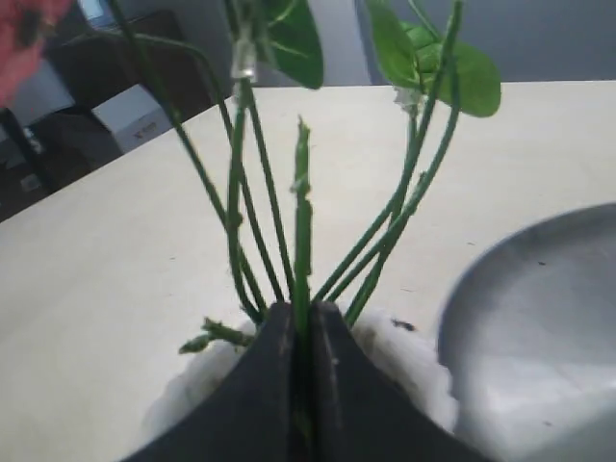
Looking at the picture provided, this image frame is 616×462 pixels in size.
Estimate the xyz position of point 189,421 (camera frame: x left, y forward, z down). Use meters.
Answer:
(0.017, 0.068, 0.030)

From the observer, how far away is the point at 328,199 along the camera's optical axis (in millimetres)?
488

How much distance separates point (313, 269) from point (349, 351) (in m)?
0.307

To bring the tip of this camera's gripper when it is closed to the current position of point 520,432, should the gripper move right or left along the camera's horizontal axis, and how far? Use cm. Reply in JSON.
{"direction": "right", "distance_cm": 10.4}

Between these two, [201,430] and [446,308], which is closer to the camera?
[201,430]

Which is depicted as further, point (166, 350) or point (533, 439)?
point (166, 350)

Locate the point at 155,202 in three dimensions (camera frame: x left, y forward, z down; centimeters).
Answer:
(19.8, 62.3, -1.2)

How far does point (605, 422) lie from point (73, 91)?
2.155 meters

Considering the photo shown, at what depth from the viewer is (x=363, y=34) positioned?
1132 millimetres

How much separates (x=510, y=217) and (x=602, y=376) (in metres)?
0.156

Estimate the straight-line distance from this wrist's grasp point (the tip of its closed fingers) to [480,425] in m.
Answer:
0.162

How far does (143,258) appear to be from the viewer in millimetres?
502

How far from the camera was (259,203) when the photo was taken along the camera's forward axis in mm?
530

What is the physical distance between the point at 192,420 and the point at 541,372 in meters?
0.240

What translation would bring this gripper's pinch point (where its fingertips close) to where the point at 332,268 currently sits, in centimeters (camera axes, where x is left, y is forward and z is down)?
(-2.2, 26.9, 1.5)

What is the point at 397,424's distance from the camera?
2.67 inches

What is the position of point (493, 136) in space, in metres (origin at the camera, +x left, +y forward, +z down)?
(-0.195, 0.499, -0.079)

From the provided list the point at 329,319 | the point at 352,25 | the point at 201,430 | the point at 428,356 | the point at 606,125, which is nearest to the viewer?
the point at 201,430

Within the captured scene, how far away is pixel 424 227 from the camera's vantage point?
1.309 ft

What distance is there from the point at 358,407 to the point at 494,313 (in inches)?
9.84

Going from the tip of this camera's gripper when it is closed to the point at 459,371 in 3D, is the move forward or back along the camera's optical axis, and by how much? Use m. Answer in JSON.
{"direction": "forward", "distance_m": 0.143}

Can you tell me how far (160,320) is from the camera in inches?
15.76

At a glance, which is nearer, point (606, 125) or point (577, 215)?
point (577, 215)

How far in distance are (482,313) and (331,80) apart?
1.096 metres

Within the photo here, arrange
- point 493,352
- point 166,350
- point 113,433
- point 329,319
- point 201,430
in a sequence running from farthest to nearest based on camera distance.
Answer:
point 166,350
point 113,433
point 493,352
point 329,319
point 201,430

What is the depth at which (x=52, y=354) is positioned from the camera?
15.95 inches

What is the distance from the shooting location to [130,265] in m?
0.497
